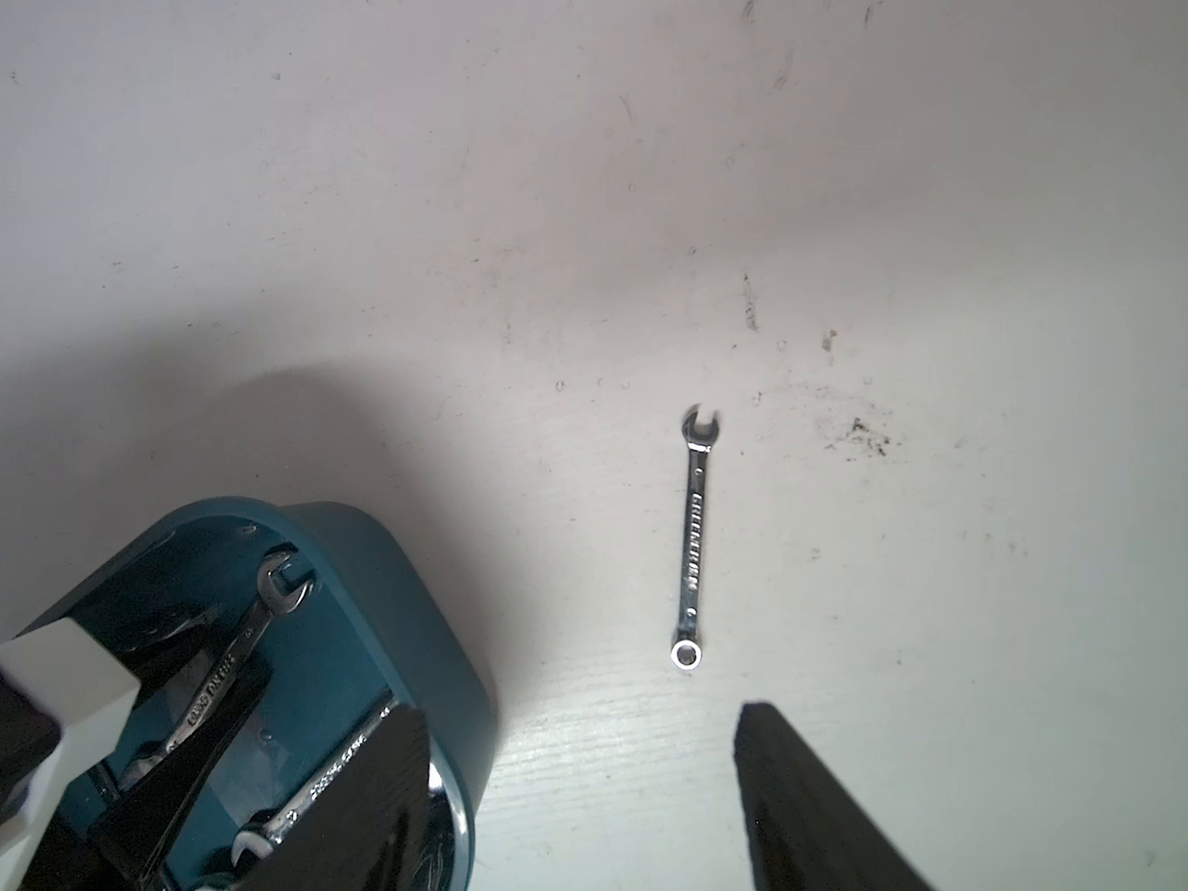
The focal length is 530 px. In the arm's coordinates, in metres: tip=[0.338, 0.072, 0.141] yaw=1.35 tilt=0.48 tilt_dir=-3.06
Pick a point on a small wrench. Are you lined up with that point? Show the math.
Small wrench: at (692, 541)
Spot straight below the gripper: (630, 554)
Offset right in the image ~ 0.025 m
Offset up in the image ~ 0.007 m
Image right, in the arm's axes = (cos(yaw), sin(yaw)) = (cos(1.35), sin(1.35)) = (0.219, 0.976)
Image up, in the arm's axes = (-sin(yaw), cos(yaw)) = (-0.976, 0.219)
Move = offset right * image right + offset up * image up = 0.025 * (0.219, 0.976) + 0.007 * (-0.976, 0.219) = (-0.001, 0.026) m
Goal = tip + move = (0.338, 0.072) + (-0.001, 0.026) = (0.337, 0.098) m
Distance to move = sqrt((-0.001)**2 + 0.026**2) = 0.026 m
Lined up (within 0.02 m)? 0.026 >= 0.02, so no
